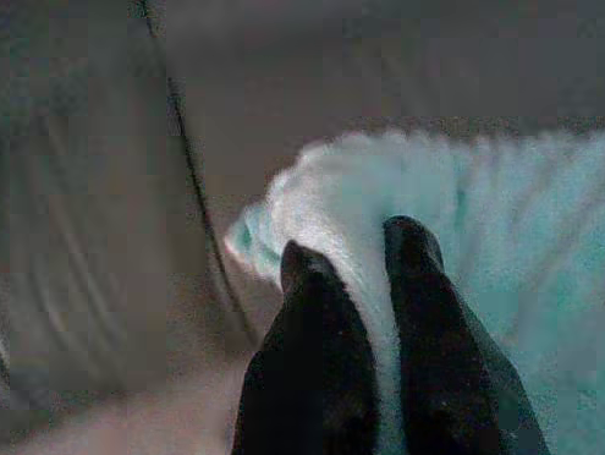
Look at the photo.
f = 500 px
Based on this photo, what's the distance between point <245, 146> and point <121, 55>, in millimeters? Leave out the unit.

181

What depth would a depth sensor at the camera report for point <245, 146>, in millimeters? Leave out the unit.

378

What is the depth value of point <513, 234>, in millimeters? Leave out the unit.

103

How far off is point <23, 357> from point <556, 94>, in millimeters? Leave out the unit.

417

